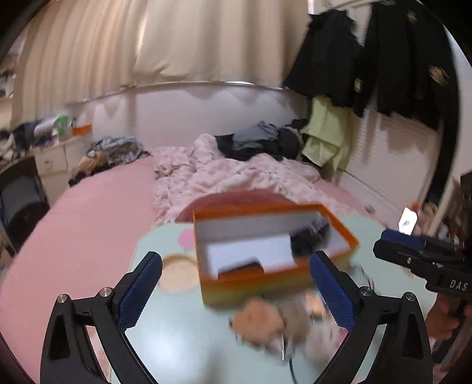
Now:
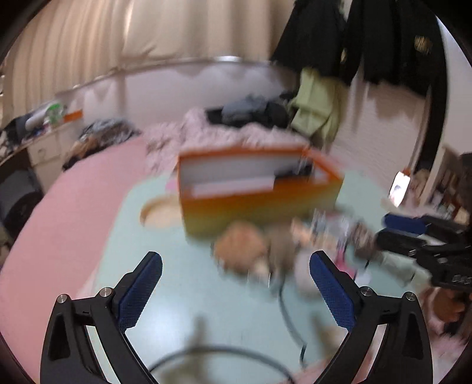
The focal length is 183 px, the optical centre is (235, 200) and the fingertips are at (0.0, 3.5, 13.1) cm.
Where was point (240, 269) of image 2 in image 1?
[256, 342]
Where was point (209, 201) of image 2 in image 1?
[228, 281]
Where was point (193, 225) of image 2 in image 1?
[211, 299]
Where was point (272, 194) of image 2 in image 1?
[290, 270]
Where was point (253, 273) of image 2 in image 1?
[268, 345]
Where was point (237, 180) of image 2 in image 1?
[252, 238]
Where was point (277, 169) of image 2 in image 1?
[292, 229]
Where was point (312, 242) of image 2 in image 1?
[323, 312]
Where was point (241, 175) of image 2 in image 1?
[256, 233]
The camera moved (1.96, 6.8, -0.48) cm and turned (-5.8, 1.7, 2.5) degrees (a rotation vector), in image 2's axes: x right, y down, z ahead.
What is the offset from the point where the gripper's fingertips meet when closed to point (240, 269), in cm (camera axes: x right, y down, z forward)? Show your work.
In image 1: (256, 342)
Lens distortion: too large to triangulate
Estimated depth ≈ 17.5 cm
Right of the camera ≈ 0.4 cm
Down from the camera ≈ 6.9 cm
Offset = (right, down, depth) - fingertips = (0.4, 6.9, 17.5) - (0.0, 3.5, 13.1) = (0.4, 3.4, 4.4) cm
Between the fingers? no
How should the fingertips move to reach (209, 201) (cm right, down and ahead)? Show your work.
In image 1: (228, 281)
Lens distortion: too large to triangulate
Estimated depth ≈ 19.4 cm
Right of the camera = (x - centre x) × depth / focal length = (209 - 235) × 19.4 / 183 = -2.8 cm
Down from the camera = (y - centre y) × depth / focal length = (201 - 200) × 19.4 / 183 = 0.1 cm
Offset = (right, down, depth) - fingertips = (-2.8, 0.1, 19.4) - (0.0, 3.5, 13.1) = (-2.8, -3.4, 6.3) cm
Between the fingers? no
